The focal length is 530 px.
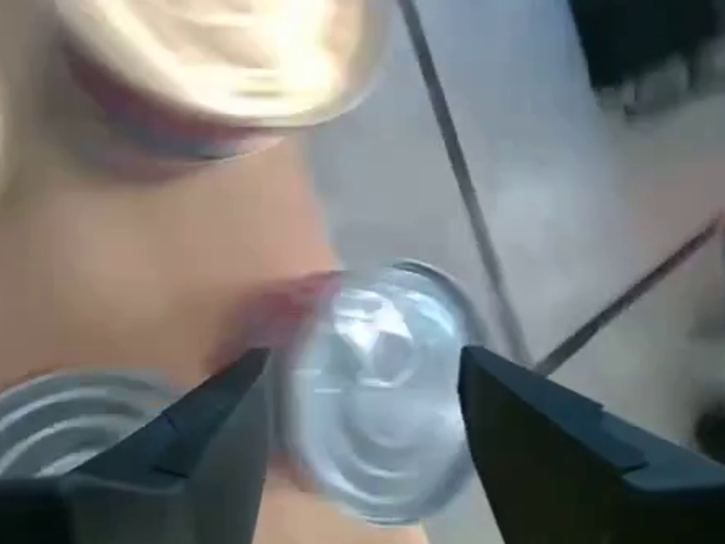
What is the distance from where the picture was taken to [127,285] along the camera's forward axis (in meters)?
0.18

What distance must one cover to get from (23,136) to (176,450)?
14.9 cm

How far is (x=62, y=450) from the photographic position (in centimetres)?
16.0

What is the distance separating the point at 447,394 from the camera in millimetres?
181

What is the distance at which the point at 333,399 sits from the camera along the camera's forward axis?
0.521ft

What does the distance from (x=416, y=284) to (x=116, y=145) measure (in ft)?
0.38

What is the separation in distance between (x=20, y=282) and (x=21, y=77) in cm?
6.8

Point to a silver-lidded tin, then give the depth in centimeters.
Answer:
(383,393), 16.9 centimeters

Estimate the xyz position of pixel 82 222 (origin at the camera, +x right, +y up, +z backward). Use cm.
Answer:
(-9.6, 1.7, -17.3)

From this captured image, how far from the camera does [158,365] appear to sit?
0.18 meters

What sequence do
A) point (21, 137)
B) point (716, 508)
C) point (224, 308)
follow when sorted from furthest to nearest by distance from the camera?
1. point (224, 308)
2. point (21, 137)
3. point (716, 508)

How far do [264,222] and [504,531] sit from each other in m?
0.16

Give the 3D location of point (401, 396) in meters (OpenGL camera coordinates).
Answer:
(0.012, -0.040, -0.172)

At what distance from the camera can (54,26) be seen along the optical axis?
177mm

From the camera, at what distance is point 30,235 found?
6.42 inches

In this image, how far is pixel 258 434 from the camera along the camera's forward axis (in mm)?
85

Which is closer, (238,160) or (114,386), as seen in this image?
(114,386)

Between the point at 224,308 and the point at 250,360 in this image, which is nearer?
the point at 250,360
